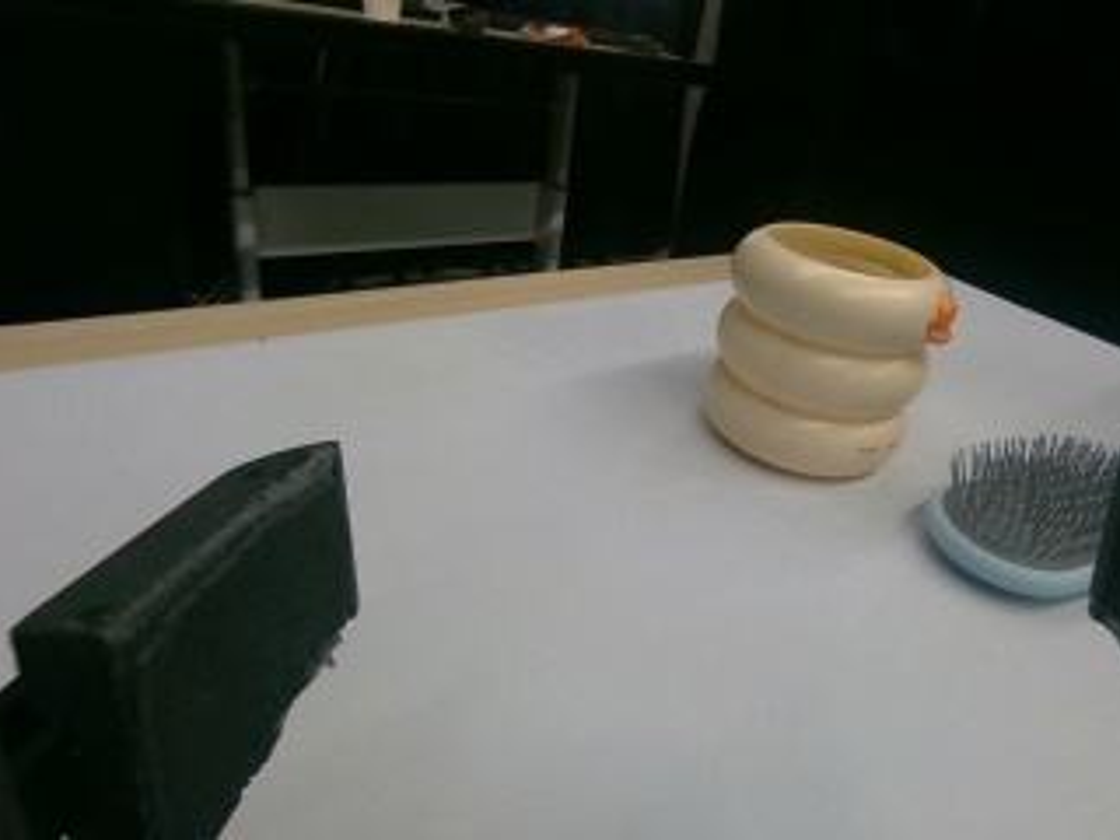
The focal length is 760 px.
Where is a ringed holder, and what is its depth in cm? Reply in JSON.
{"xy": [824, 351], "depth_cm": 33.0}
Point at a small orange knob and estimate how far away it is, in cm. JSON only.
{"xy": [946, 316], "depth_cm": 33.0}
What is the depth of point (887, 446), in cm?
36.1
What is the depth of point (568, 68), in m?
1.240
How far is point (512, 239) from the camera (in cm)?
195.3
